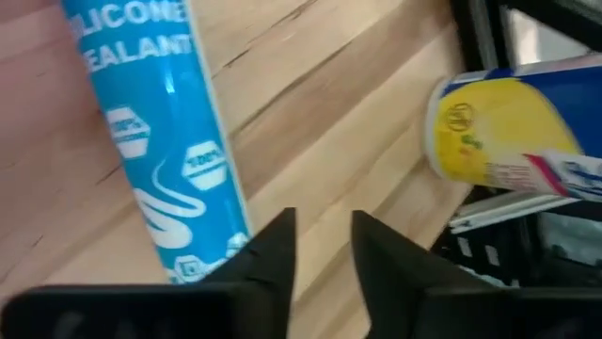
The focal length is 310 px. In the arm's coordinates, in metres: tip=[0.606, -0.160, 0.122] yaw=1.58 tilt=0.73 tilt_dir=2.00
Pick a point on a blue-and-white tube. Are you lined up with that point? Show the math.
Blue-and-white tube: pixel (134, 37)
Going straight down, the gripper lands at: (248, 203)
Gap right in the picture ≈ -0.051 m
Gap up in the picture ≈ 0.069 m
Picture right, in the arm's axes = (cos(yaw), sin(yaw)) = (cos(1.58), sin(1.58)) = (-0.009, 1.000)
Picture up, in the arm's axes = (-sin(yaw), cos(yaw)) = (-1.000, -0.009)
Move = gap right · picture right + gap up · picture up = -0.051 · (-0.009, 1.000) + 0.069 · (-1.000, -0.009) = (-0.069, -0.052) m
Target = tip + move = (0.606, -0.160) + (-0.069, -0.052) = (0.537, -0.212) m
Length of the move = √((-0.069)² + (-0.052)²) = 0.086 m
Lined up (within 0.02 m)? 0.086 ≥ 0.02, so no
